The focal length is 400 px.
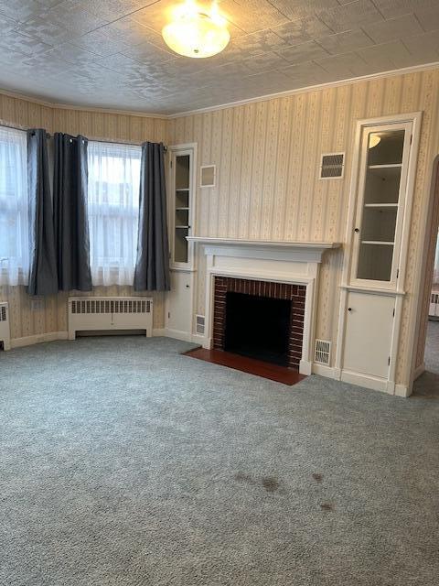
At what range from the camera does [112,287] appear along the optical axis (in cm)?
503

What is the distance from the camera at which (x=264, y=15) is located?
8.29 feet

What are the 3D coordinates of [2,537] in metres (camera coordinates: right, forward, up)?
(-0.94, 1.75, -1.06)

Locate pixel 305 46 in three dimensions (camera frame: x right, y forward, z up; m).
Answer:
(0.63, 2.93, 1.79)

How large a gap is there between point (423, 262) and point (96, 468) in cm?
300

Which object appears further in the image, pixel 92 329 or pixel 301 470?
pixel 92 329

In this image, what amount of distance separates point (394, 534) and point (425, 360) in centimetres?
323

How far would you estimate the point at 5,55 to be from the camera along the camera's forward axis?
3266 mm

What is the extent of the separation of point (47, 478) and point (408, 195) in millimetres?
3302

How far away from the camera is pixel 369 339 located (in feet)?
12.0

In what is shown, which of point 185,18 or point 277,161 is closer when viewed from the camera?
point 185,18

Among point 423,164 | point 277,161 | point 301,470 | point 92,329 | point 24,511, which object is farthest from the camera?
point 92,329

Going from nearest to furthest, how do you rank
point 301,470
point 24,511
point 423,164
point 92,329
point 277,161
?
point 24,511 < point 301,470 < point 423,164 < point 277,161 < point 92,329

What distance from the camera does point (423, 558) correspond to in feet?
5.66

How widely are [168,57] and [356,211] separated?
203cm

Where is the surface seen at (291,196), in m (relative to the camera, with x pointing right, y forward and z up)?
(0.72, 4.04, 0.97)

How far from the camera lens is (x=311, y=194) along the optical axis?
3.91 meters

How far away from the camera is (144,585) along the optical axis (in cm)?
154

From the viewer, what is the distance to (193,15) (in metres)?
2.47

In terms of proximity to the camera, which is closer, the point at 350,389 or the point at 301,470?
the point at 301,470

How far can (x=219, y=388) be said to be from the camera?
3520 millimetres

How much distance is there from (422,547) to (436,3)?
2.86 meters

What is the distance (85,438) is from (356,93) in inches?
139
